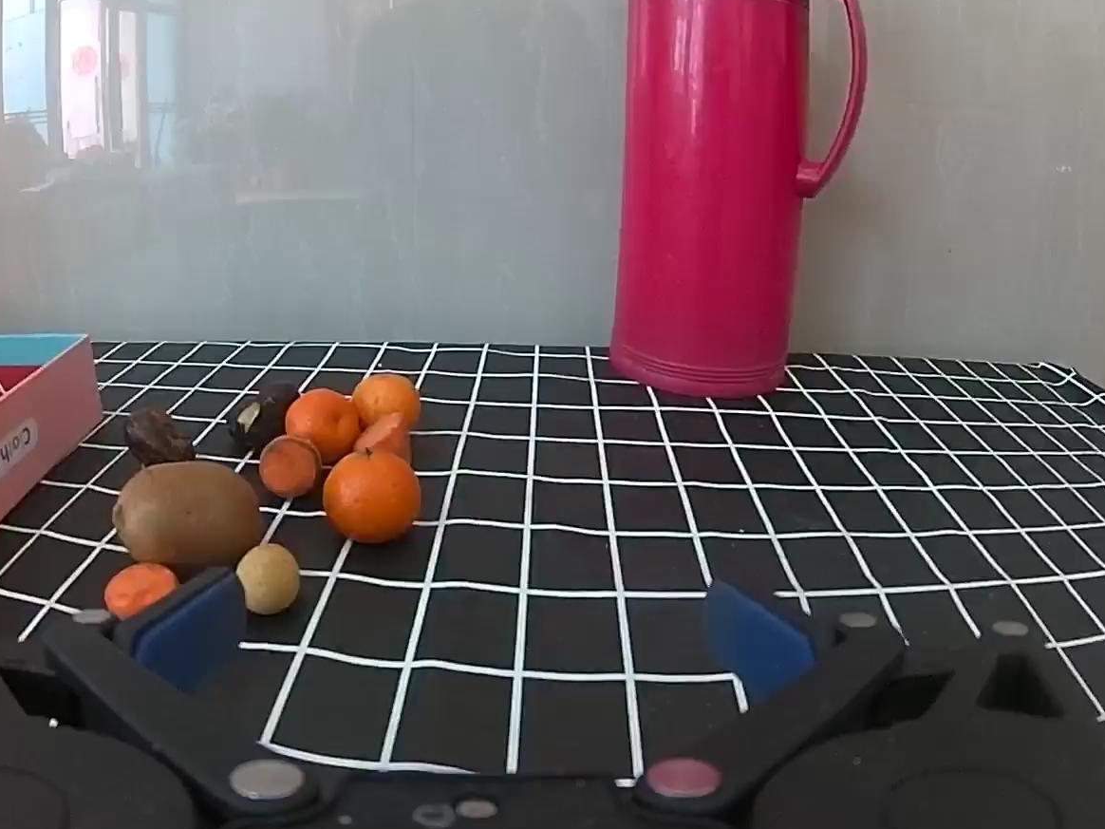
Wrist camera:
If the two objects switched spots, which would shift right in the camera's view, the orange at (371,499) or the kiwi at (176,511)? -> The kiwi.
If a plate must go to the right of both the kiwi and the orange at (371,499) in the image, which one must it go beside, the kiwi or the orange at (371,499)? -> The orange.
